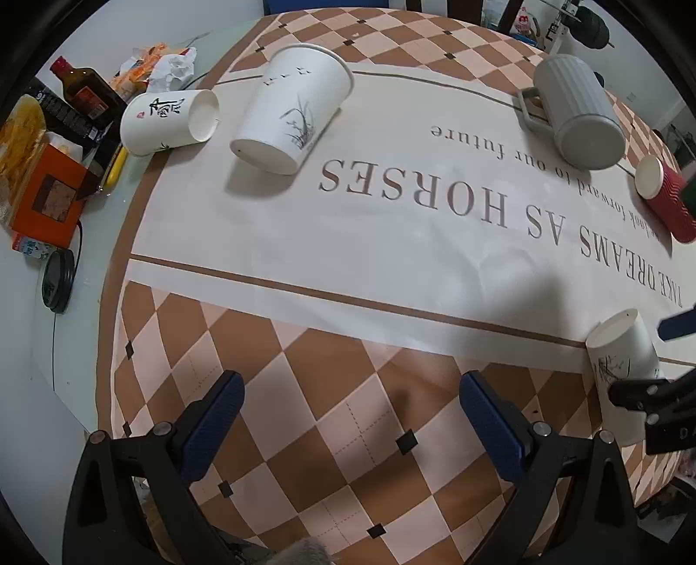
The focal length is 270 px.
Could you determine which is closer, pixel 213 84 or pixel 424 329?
pixel 424 329

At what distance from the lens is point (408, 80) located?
0.189m

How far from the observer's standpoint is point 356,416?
151 mm

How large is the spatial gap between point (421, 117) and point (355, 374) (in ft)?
0.674

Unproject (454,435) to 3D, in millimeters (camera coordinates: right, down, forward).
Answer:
(67, 90, 144)

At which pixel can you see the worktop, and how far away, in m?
(305,391), 0.156 m

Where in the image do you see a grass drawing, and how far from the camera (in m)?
(292, 116), 0.134 m

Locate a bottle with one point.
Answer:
(86,93)

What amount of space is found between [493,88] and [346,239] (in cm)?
23.4

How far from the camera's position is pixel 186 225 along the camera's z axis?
0.181 m

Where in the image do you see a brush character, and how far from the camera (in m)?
(167, 121), 0.150 m

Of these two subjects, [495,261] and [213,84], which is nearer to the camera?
[495,261]

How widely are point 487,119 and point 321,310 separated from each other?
0.218m

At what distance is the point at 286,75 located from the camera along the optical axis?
125 millimetres

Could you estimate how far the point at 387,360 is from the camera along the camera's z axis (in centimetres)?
15.5

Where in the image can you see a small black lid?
[56,280]

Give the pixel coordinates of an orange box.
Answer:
[45, 200]

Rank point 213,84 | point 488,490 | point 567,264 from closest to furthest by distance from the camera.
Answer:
point 488,490
point 567,264
point 213,84

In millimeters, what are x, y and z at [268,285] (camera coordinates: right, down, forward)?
(-53, -6, 168)

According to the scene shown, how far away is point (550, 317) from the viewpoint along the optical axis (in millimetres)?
149

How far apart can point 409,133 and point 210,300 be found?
19.5 centimetres

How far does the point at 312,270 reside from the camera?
167 millimetres

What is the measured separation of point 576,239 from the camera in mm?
155
